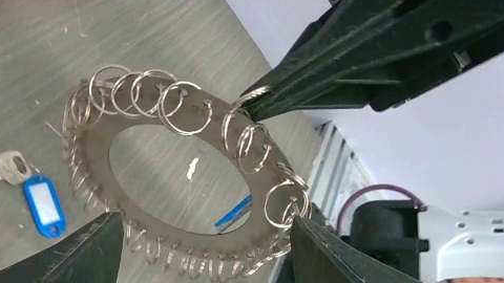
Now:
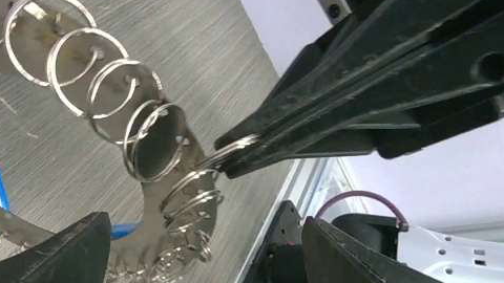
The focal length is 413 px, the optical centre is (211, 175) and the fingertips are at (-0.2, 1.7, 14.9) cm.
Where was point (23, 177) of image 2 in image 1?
[73, 188]
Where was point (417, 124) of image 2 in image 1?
[396, 80]
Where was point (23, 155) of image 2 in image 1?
[72, 170]
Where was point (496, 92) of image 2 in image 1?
[450, 50]
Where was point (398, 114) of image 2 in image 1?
[377, 71]
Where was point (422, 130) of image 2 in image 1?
[402, 85]
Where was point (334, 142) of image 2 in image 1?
[333, 97]
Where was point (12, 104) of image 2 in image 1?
[57, 129]
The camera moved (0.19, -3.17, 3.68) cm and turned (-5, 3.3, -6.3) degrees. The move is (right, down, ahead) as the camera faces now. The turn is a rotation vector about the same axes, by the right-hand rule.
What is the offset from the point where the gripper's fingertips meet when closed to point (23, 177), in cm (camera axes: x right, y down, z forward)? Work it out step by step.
Match in image 1: (73, 188)
Lens distortion: small
With the camera's turn undone = (73, 188) rotated by (5, -3.3, 6.3) degrees = (47, 135)
Disparity in y = 135 - 177 = -42 px
Pixels from centre = 135 - 175 = -40 px
Depth = (focal length * move down - pixels from centre * move ahead) / disparity = (413 * (-3.17) - (-40) * 3.68) / (-42) = (-1309.21 - (-147.2)) / (-42) = -1162.01 / (-42) = 27.7 cm
Right of the camera = (x - centre x) * depth / focal length = (23 - 211) * 27.7 / 413 = -12.6 cm
Down from the camera = (y - centre y) * depth / focal length = (177 - 175) * 27.7 / 413 = 0.1 cm
Offset = (right, down, depth) - fingertips = (-12.6, 0.1, 27.7) - (-0.2, 1.7, 14.9) = (-12.4, -1.6, 12.8) cm
Would closing now pinch that exact spot? no
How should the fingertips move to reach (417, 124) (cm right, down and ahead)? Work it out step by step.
Match in image 1: (396, 80)
Lens distortion: small
With the camera's turn undone = (396, 80) rotated by (5, -3.3, 6.3) degrees = (383, 64)
Disparity in y = 64 - 124 = -60 px
Pixels from centre = 64 - 175 = -111 px
Depth = (focal length * move down - pixels from centre * move ahead) / disparity = (413 * (-3.17) - (-111) * 3.68) / (-60) = (-1309.21 - (-408.48)) / (-60) = -900.73 / (-60) = 15.0 cm
Right of the camera = (x - centre x) * depth / focal length = (417 - 211) * 15.0 / 413 = 7.5 cm
Down from the camera = (y - centre y) * depth / focal length = (124 - 175) * 15.0 / 413 = -1.9 cm
Offset = (right, down, depth) - fingertips = (7.5, -1.9, 15.0) - (-0.2, 1.7, 14.9) = (7.7, -3.6, 0.1) cm
Would closing now pinch that exact spot? no
